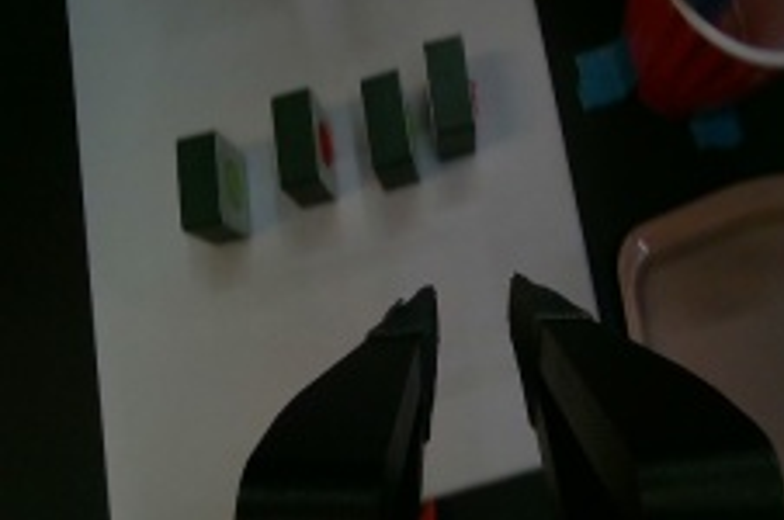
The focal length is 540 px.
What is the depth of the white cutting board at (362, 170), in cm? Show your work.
Real size ≈ 27.9 cm
Opposite edges: (84, 194), (564, 154)
Apparent size = √((564 - 84)² + (194 - 154)²) = 482 px
Depth = focal length × real size / apparent size = 540 × 27.9 / 482 = 31.3 cm
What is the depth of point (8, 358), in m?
0.306
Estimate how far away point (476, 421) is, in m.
0.284
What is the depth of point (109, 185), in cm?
31.6
